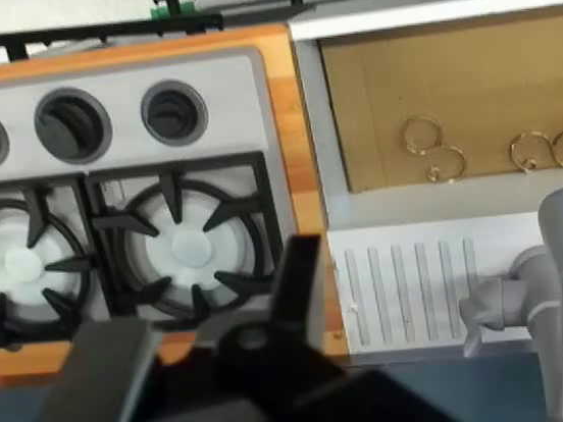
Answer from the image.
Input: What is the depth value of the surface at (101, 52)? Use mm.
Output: 586 mm
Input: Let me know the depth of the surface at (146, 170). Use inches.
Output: 23 in
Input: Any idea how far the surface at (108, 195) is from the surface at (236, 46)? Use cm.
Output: 15 cm
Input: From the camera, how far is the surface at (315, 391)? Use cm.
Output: 10 cm
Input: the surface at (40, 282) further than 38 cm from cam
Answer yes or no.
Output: yes
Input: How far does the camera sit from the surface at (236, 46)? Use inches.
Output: 22 in
